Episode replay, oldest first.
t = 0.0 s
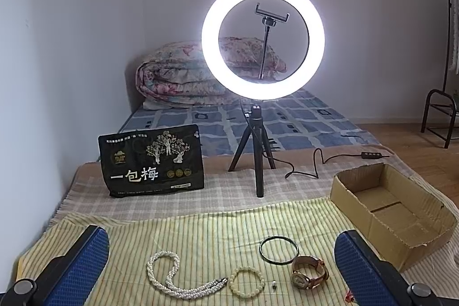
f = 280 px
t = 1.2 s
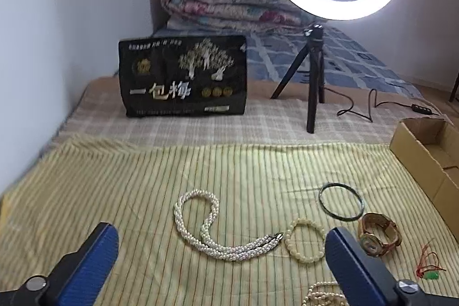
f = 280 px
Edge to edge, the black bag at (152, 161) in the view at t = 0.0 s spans 5.9 in.
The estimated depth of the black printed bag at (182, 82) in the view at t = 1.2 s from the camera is 19.1 in.
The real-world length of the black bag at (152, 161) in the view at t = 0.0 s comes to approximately 9.3 in.
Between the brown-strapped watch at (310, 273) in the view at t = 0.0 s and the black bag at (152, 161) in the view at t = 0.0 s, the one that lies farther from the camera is the black bag.
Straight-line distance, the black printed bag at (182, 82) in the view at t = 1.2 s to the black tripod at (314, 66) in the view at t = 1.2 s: 9.8 in.
